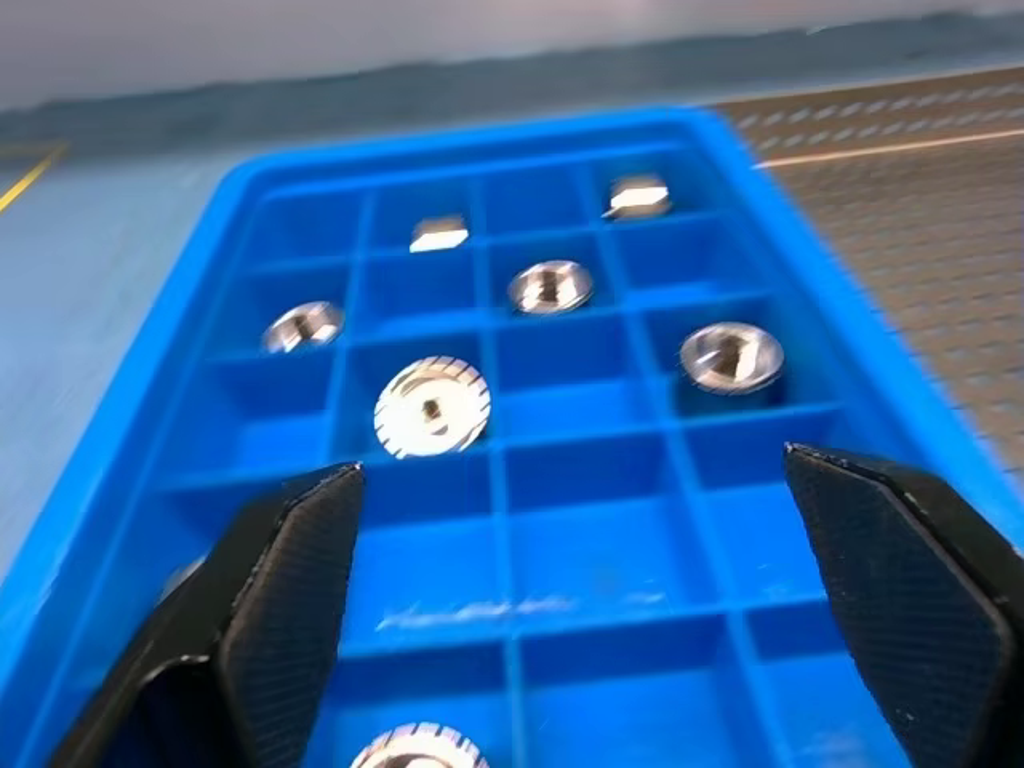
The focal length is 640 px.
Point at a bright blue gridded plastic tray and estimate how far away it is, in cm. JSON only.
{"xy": [588, 588], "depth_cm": 19.8}
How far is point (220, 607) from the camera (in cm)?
6.3
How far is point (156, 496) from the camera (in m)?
0.18
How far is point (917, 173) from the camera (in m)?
0.38
